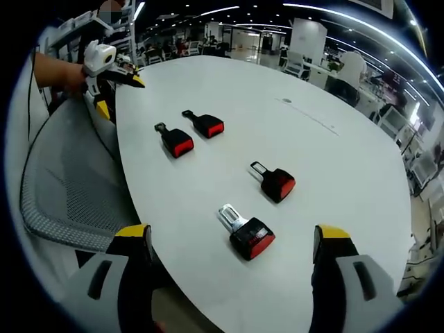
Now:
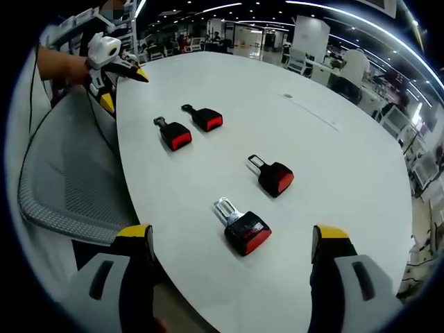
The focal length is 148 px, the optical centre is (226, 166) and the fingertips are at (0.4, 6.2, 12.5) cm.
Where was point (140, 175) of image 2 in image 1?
[142, 182]
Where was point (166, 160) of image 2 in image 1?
[168, 167]
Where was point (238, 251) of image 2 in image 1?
[243, 256]
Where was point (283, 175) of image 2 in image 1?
[285, 182]
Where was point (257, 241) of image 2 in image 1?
[261, 246]
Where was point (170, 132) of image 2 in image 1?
[172, 139]
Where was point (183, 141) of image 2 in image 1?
[185, 148]
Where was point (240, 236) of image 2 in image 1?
[246, 242]
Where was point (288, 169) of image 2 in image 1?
[290, 175]
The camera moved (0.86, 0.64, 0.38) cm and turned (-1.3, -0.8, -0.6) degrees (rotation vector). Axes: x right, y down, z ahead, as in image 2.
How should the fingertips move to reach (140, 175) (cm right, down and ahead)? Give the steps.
Same point in image 1: (142, 182)
Lens distortion: too large to triangulate
Depth: about 25.7 cm
Right of the camera: about -17.0 cm
Down from the camera: about 1.7 cm
From the fingertips = (right, down, depth) - fingertips = (-17.0, 1.7, 25.7) - (0.4, 6.2, 12.5) = (-17.4, -4.5, 13.2) cm
Between the fingers? no
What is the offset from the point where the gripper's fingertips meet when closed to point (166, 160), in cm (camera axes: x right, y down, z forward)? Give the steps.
Same point in image 1: (168, 167)
Lens distortion: small
With the camera's turn undone = (168, 167) rotated by (1.3, 0.8, 0.6) degrees = (170, 163)
Disparity in x = 170 - 166 = 4 px, too small to triangulate
Depth: about 28.6 cm
Right of the camera: about -12.4 cm
Down from the camera: about -1.3 cm
From the fingertips = (right, down, depth) - fingertips = (-12.4, -1.3, 28.6) - (0.4, 6.2, 12.5) = (-12.8, -7.5, 16.1) cm
Between the fingers? no
